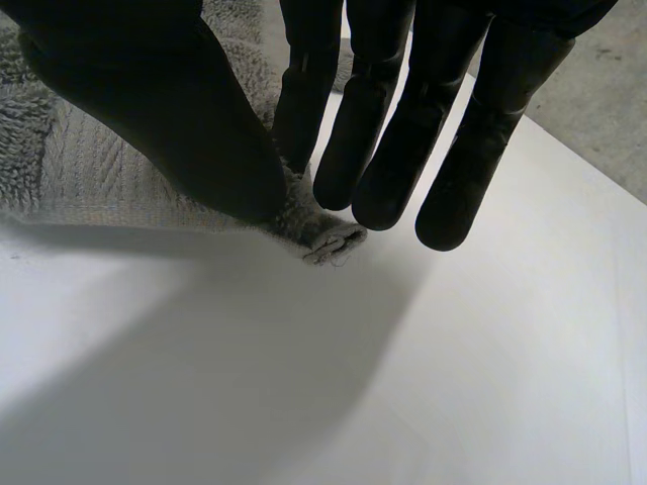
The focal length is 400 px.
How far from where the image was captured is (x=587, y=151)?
0.54m

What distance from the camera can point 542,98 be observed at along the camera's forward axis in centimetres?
54.1

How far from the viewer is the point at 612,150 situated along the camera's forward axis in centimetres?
52.3

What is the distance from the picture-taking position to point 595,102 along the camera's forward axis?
511mm

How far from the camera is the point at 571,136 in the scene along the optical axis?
0.54 meters

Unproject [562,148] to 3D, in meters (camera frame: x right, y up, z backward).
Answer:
(0.327, 0.123, -0.532)

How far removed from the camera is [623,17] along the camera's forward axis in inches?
18.21

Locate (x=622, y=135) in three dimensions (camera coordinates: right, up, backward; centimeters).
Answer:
(39.1, 13.4, -51.0)

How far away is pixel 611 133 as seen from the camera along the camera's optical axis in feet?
1.69

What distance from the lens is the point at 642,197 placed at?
0.53m

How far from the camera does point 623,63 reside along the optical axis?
1.575ft

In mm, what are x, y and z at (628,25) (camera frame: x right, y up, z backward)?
(361, 250, -463)
